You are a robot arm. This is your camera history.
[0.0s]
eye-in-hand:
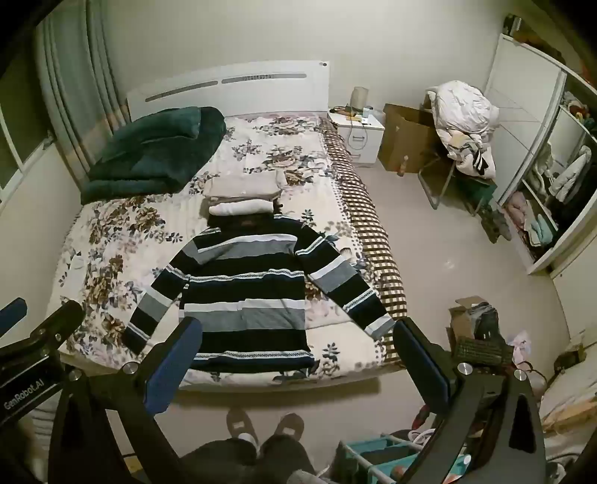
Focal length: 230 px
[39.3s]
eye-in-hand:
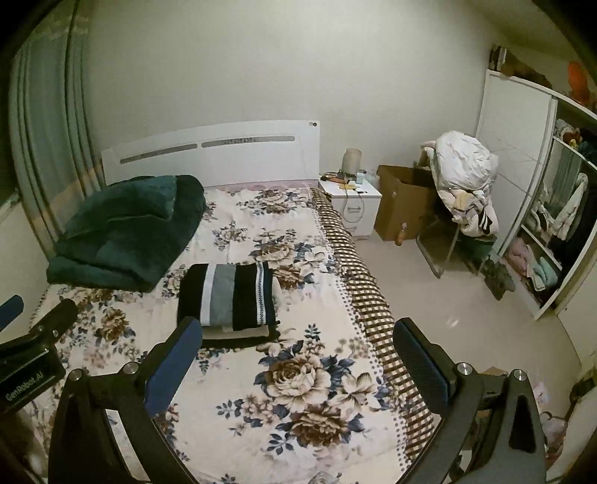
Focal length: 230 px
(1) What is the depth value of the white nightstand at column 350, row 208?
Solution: 1.632m
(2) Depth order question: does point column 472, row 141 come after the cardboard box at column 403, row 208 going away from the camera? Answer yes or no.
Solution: no
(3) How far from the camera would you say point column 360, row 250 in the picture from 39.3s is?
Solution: 1.787m
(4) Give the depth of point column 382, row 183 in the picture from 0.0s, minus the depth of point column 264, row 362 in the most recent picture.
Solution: 1.200m
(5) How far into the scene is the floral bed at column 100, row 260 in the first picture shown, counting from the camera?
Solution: 0.775m
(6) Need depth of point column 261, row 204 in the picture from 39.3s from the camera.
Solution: 1.341m
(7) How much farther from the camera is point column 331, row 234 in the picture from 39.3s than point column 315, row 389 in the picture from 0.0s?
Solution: 0.192m
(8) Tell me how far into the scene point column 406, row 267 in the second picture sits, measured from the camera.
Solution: 1.671m
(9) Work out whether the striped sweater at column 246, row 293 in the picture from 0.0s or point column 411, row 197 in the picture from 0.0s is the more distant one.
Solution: point column 411, row 197 in the picture from 0.0s
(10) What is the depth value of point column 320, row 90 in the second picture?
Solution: 1.283m
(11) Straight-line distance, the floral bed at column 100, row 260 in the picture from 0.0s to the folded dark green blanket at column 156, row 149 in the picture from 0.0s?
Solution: 0.665m
